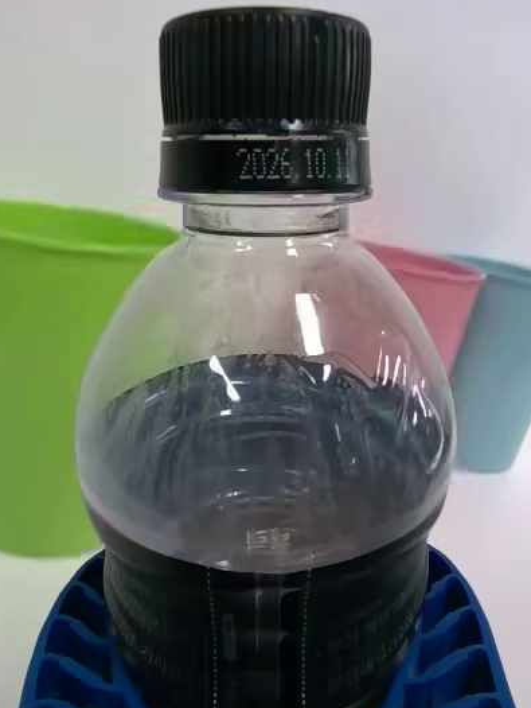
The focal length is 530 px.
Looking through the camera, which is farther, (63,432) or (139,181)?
(139,181)

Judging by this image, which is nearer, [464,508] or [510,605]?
[510,605]

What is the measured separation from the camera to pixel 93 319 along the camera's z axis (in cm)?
30.6

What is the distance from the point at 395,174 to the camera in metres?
0.567

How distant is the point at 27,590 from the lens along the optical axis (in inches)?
13.07

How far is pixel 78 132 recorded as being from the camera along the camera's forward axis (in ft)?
1.401

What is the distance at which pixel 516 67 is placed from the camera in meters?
0.582

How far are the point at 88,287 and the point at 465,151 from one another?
0.476 meters

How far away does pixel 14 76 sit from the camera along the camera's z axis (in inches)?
15.59

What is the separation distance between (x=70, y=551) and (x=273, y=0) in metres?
0.465

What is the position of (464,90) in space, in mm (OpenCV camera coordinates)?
(210, -277, 565)

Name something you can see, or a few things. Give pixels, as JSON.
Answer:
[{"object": "PET bottle", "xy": [268, 456]}]

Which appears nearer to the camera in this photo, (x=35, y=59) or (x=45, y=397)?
(x=45, y=397)

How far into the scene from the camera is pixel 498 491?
1.814 feet

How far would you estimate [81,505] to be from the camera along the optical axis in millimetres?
351

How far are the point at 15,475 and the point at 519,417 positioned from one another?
49.6 centimetres

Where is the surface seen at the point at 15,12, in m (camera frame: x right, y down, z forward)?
(-0.176, -0.240, 0.384)

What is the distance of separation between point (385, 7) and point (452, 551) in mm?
494
